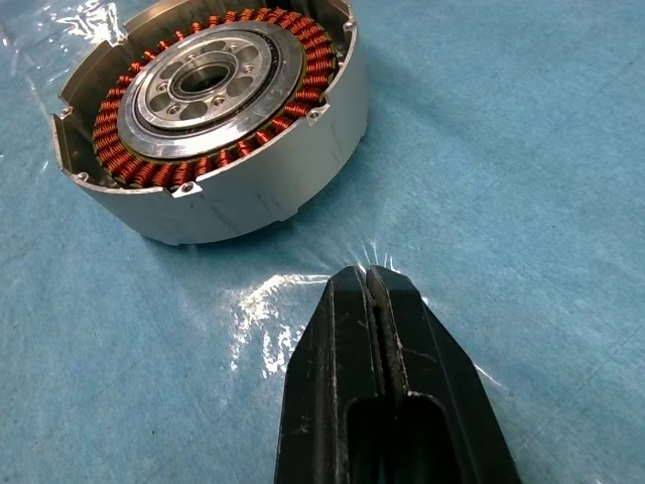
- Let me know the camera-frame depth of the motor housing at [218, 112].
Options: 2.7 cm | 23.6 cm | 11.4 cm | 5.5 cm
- 11.4 cm
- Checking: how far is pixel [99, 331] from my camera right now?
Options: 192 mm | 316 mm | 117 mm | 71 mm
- 117 mm
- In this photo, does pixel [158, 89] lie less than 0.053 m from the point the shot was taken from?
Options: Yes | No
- No
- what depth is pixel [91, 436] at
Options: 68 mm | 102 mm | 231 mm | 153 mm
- 102 mm
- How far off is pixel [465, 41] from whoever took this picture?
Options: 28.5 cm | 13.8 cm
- 13.8 cm
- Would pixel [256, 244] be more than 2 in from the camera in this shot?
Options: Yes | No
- Yes
